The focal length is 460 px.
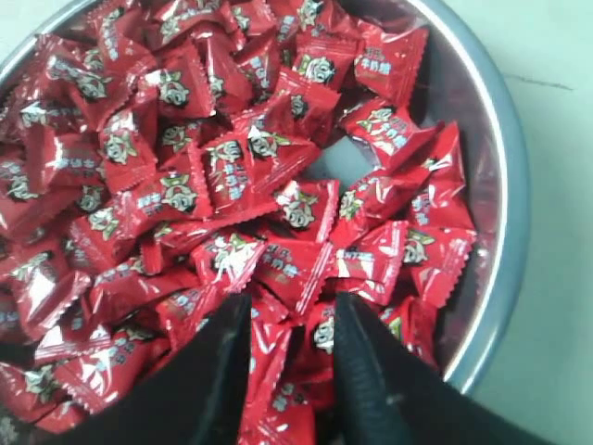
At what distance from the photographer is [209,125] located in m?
0.204

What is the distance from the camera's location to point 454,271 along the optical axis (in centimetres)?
15.0

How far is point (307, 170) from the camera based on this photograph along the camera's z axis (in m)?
0.201

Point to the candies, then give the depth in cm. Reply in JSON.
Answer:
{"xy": [233, 177], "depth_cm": 17.7}

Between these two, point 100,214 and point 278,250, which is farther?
point 100,214

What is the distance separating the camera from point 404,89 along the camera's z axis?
18.3 cm

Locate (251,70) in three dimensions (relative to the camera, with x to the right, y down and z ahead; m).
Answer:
(-0.019, -0.058, 0.201)

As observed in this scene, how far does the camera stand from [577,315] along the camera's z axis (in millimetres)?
159

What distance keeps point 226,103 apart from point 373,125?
6.3 centimetres

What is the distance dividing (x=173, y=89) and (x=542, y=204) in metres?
0.154

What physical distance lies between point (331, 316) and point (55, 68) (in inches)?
5.84

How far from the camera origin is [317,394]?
146 mm

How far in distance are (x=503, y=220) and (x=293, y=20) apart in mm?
131

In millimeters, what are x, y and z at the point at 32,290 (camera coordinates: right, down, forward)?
(-96, 32, 169)

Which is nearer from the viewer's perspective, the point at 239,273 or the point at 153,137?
the point at 239,273

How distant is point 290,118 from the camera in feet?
0.617

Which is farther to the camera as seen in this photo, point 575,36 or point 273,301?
point 575,36

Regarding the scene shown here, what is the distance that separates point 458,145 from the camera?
164 mm
